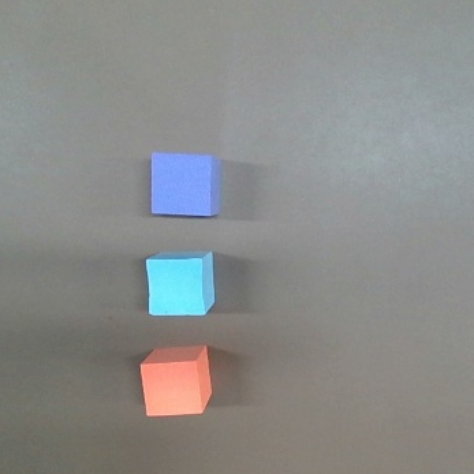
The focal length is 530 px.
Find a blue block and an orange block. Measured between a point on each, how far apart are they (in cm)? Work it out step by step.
Blue block: pixel (186, 179), depth ≈ 52.4 cm
Orange block: pixel (176, 384), depth ≈ 57.0 cm
Offset in the image plane ≈ 21.2 cm
Depth offset = 57.0 − 52.4 = 4.6 cm
Straight-line distance = √(offset in the image plane² + depth offset²) = √(21.2² + 4.6²) = 21.7 cm
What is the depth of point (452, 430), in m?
0.64
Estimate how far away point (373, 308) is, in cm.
60.7
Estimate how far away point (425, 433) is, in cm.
63.7
